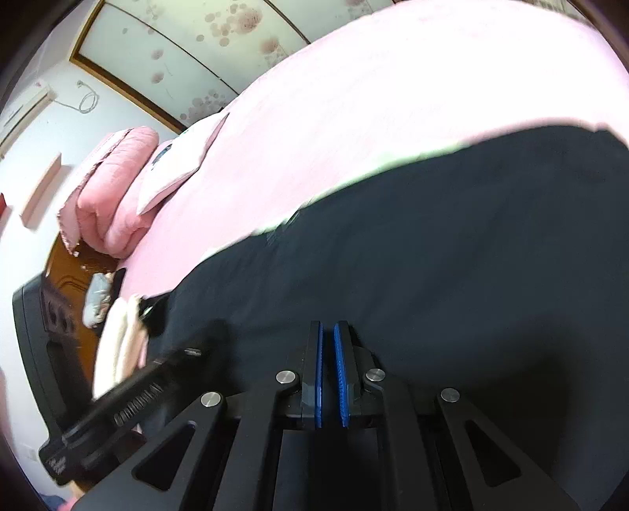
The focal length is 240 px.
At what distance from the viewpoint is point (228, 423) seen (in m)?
0.06

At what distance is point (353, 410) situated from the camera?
0.07 metres

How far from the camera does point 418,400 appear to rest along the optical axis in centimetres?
6.9

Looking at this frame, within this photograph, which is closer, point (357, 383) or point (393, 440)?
point (393, 440)

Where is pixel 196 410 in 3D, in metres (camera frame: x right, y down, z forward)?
(-0.039, 0.046, 0.061)

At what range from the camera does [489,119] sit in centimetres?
14.9

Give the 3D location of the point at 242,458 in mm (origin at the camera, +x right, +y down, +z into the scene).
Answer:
(-19, 48, 45)

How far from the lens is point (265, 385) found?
76mm

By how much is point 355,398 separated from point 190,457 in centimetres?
5.6

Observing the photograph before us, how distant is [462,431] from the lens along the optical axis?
0.05m

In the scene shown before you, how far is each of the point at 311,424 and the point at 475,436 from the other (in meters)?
0.05

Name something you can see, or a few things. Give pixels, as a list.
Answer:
- green strip [412, 155]
- pink quilt [113, 184]
- pillow [177, 164]
- wooden headboard [74, 267]
- folded cream cloth [118, 338]

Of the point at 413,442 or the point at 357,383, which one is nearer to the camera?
the point at 413,442

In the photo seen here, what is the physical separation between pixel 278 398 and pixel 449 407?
0.187 feet

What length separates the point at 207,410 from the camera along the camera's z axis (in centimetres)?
6.2

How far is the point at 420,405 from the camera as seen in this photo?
0.07 metres

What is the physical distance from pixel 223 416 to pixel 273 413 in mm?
17
